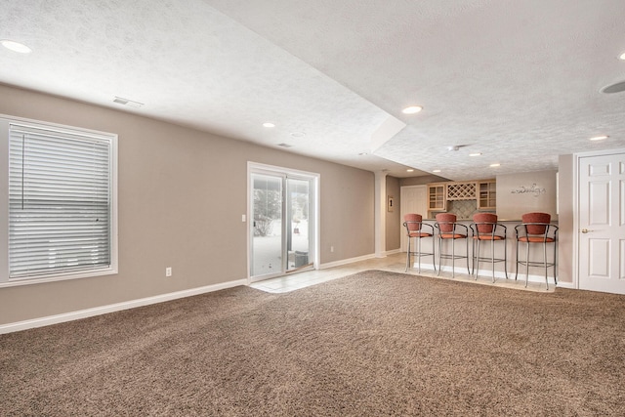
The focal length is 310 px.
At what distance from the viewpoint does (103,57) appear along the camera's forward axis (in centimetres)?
250

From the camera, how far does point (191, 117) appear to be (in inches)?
158

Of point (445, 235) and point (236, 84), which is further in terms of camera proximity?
point (445, 235)

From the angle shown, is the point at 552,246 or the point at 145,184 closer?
the point at 145,184

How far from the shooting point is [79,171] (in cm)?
356

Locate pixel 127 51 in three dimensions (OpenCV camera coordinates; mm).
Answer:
(-1449, -1231, 2402)

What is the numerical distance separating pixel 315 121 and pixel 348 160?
9.46 feet

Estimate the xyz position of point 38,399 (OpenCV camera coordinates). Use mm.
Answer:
(-1757, 1228, 1969)

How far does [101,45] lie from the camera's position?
233 cm

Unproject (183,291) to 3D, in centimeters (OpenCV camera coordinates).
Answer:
(-185, 119, 440)

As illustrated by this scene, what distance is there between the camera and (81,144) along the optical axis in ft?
11.7

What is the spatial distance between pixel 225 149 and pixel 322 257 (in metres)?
3.21

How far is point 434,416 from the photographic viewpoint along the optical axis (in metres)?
1.75

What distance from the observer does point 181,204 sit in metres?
4.38

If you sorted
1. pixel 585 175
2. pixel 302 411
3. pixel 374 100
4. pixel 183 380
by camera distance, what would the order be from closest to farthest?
pixel 302 411
pixel 183 380
pixel 374 100
pixel 585 175

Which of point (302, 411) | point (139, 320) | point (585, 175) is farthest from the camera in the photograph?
point (585, 175)

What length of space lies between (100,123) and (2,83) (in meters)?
0.85

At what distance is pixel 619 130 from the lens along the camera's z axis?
362 centimetres

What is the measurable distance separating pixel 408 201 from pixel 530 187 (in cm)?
338

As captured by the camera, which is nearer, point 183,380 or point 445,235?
point 183,380

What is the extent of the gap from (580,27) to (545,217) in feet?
13.3

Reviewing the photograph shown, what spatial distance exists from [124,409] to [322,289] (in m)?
3.21

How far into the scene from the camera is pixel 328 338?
9.45 feet
